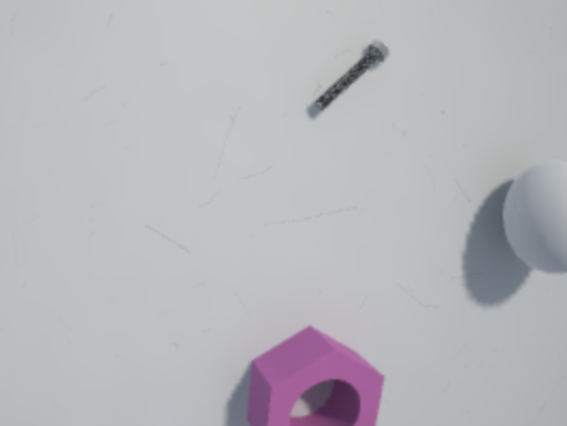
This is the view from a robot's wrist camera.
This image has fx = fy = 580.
The actual distance between the bolt located at (x=354, y=73) and the spot at pixel (x=30, y=209) is close to 0.104 meters.
In this image, the depth of the bolt located at (x=354, y=73) is roughly 0.174 meters.
The estimated depth of the ball located at (x=555, y=218) from the camera is 0.177 meters.
The nut located at (x=297, y=373) lies at a distance from the ball located at (x=555, y=218) of about 0.097 meters.
